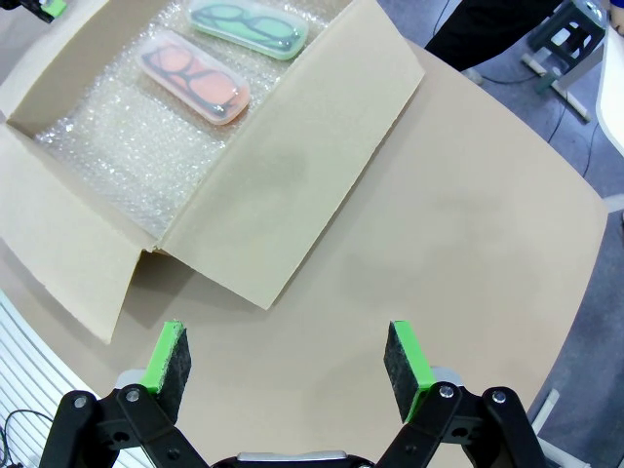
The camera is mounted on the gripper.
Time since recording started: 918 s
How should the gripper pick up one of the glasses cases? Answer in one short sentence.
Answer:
Grip it gently across its narrow sides so that the case and the glasses inside aren't crushed.
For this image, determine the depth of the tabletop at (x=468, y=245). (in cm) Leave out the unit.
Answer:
38.0
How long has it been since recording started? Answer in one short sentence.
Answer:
It has been 918 seconds since recording started.
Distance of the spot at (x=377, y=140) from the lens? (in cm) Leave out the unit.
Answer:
36.3
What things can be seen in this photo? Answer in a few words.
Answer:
Cardboard box, bubble wrap, two glasses cases, table, gripper.
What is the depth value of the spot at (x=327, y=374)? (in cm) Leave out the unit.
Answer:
35.4
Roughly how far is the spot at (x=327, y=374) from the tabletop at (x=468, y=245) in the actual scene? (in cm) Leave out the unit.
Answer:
21.5
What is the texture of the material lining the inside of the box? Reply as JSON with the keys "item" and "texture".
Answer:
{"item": "box lining", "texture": "bubbly"}
